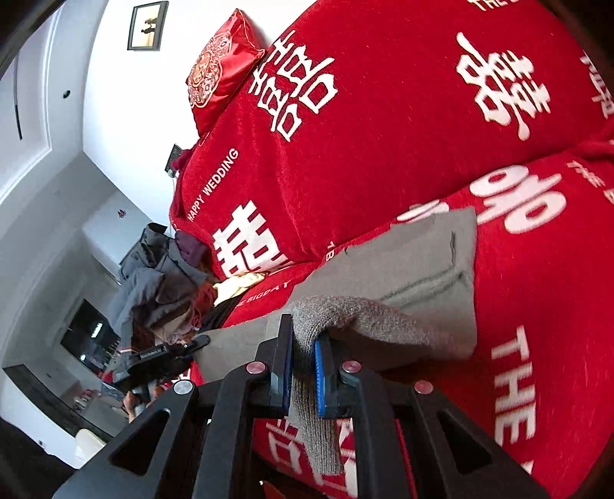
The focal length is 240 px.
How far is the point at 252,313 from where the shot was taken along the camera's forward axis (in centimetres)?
69.5

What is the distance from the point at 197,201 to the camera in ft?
2.819

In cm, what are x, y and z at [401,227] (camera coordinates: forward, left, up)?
(43.3, -19.6, 6.8)

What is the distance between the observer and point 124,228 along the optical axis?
2333mm

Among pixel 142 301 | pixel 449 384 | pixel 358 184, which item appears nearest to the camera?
pixel 449 384

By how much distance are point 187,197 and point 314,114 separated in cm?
67.5

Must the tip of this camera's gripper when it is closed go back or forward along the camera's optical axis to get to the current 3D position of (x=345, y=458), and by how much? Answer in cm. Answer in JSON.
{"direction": "forward", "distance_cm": 6.0}

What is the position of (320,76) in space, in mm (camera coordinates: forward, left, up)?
(378, -39, 386)

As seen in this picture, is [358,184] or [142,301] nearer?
[358,184]

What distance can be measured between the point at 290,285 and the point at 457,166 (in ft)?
1.757

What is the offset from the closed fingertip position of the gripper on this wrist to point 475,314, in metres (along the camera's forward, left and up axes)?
(0.067, -0.183, -0.019)

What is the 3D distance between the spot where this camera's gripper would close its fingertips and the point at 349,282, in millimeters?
303

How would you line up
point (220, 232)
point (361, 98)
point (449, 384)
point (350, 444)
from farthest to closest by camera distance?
point (220, 232), point (361, 98), point (350, 444), point (449, 384)

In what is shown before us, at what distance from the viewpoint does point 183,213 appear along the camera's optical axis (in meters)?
0.946

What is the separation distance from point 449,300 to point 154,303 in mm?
903

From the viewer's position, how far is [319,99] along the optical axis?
411 mm

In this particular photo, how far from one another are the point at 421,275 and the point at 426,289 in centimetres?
2.3

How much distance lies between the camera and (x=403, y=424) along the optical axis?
0.060 m

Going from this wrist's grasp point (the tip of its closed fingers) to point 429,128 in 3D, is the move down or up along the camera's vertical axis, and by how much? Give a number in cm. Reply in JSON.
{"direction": "up", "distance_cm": 27.0}

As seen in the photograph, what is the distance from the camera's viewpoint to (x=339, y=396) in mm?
69

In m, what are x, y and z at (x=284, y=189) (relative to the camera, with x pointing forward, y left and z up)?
(0.613, 0.046, 0.196)

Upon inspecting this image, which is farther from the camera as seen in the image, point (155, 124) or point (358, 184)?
point (155, 124)

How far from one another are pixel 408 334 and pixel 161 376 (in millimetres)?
378

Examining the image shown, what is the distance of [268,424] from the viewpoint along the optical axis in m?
0.323

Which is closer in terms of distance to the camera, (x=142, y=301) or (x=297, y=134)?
(x=297, y=134)

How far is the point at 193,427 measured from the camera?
0.055 metres

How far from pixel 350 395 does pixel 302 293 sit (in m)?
0.468
